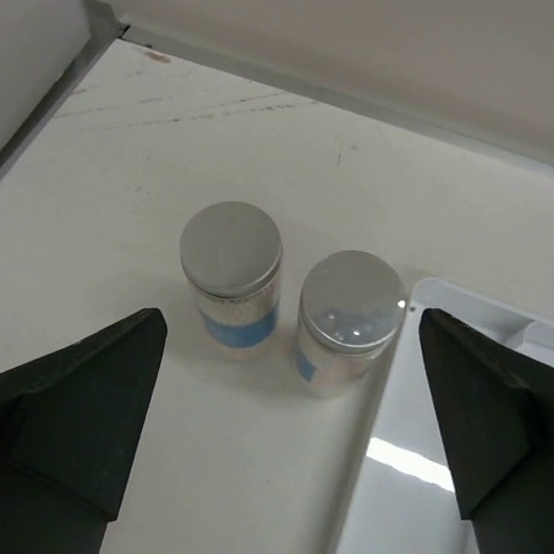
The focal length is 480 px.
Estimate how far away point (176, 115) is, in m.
0.502
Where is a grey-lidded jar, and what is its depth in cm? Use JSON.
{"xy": [231, 241], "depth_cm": 27.5}
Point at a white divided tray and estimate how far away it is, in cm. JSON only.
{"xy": [400, 508], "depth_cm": 35.4}
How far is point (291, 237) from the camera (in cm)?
44.7
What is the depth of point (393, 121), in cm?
52.1
